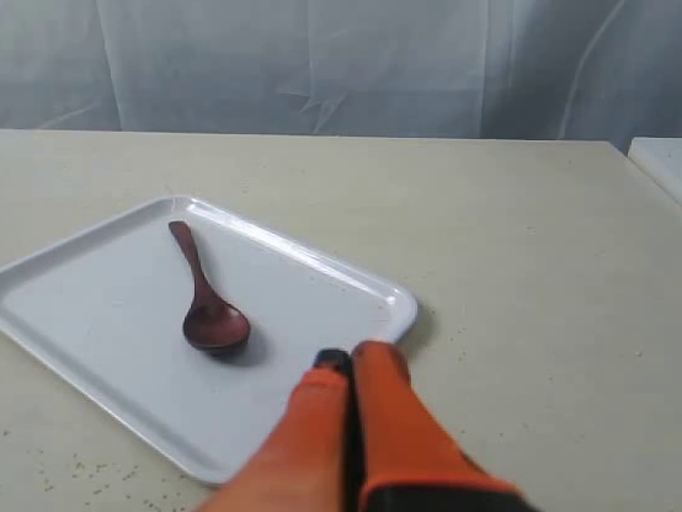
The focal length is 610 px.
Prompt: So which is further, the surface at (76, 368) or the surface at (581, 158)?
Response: the surface at (581, 158)

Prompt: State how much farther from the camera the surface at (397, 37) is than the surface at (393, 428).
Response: 26.0in

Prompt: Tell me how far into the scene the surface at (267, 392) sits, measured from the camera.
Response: 14.3in

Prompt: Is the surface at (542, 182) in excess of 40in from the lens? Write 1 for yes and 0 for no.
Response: 0

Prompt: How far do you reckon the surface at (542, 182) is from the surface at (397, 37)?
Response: 10.8in

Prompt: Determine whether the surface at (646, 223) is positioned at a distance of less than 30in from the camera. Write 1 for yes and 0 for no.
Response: 1

